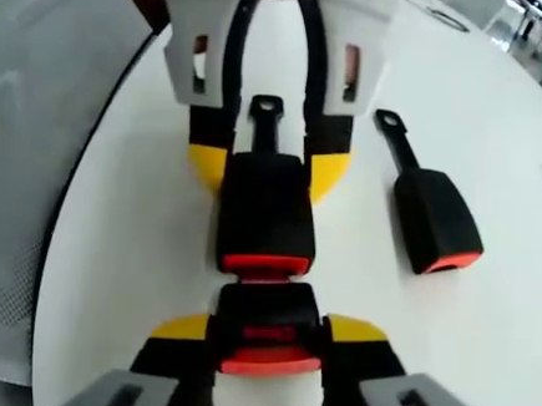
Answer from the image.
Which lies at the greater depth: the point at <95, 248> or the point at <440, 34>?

The point at <440, 34>.

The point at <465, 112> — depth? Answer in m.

0.259 meters.

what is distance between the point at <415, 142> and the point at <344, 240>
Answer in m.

0.130 meters.

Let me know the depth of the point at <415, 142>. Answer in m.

0.214 meters.

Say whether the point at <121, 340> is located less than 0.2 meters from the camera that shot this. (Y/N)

Y.

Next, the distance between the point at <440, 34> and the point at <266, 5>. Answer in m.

0.429 meters.

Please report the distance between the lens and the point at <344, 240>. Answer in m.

0.161 meters.

